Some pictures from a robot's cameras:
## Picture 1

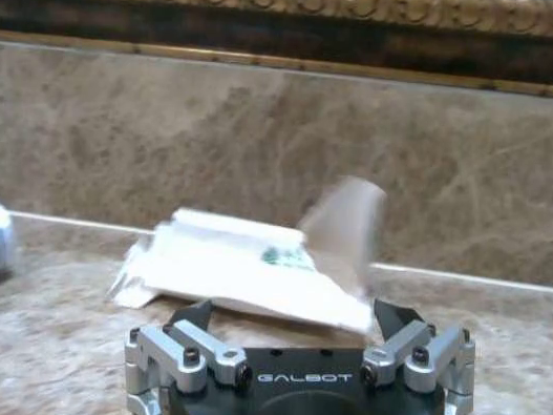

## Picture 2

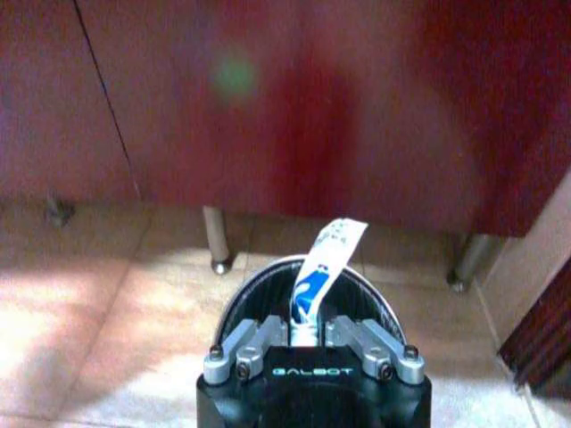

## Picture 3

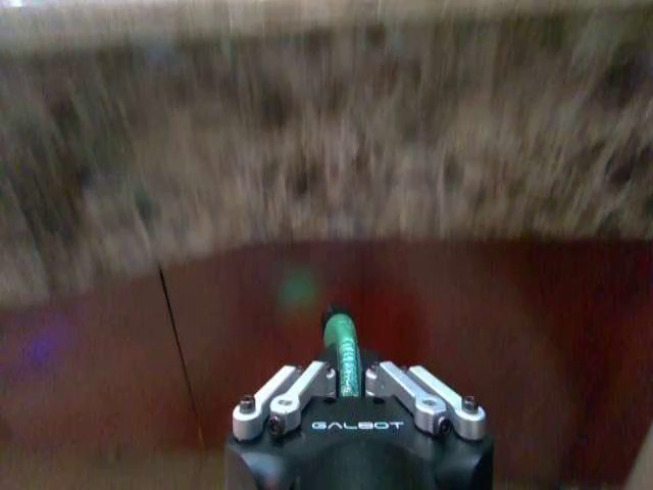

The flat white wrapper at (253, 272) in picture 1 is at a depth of 9 inches.
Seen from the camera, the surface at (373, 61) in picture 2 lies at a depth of 16 inches.
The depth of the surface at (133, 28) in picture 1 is 11 inches.
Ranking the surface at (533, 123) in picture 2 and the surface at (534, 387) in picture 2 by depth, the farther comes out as the surface at (534, 387) in picture 2.
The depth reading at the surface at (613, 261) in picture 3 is 16 inches.
